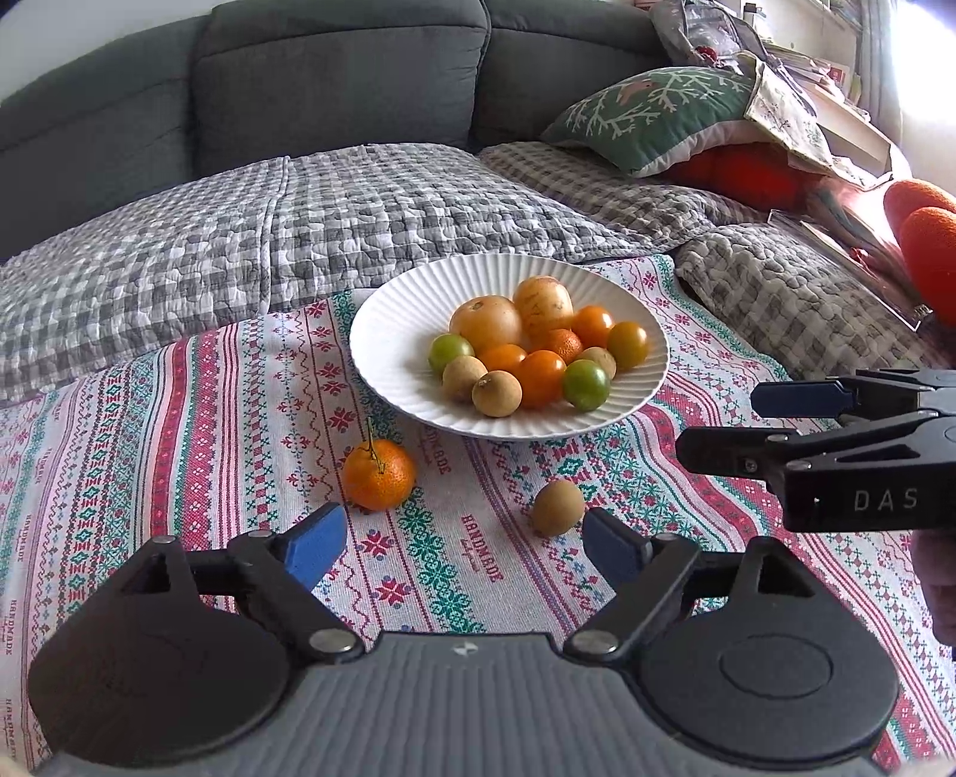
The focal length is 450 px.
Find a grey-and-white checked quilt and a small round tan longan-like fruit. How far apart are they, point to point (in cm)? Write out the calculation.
Grey-and-white checked quilt: at (299, 222), depth ≈ 39.0 cm
Small round tan longan-like fruit: at (557, 507), depth ≈ 21.3 cm
Gap across the image ≈ 31.2 cm
Depth gap = 39.0 - 21.3 = 17.7 cm
Straight-line distance = √(gap across the image² + depth gap²) = √(31.2² + 17.7²) = 35.9 cm
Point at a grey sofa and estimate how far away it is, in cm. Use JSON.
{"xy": [335, 78], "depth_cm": 63.0}
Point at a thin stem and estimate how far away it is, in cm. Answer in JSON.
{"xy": [372, 451], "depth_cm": 22.1}
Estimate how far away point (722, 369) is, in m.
0.30
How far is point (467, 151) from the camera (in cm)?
79.3
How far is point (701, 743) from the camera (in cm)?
3.6
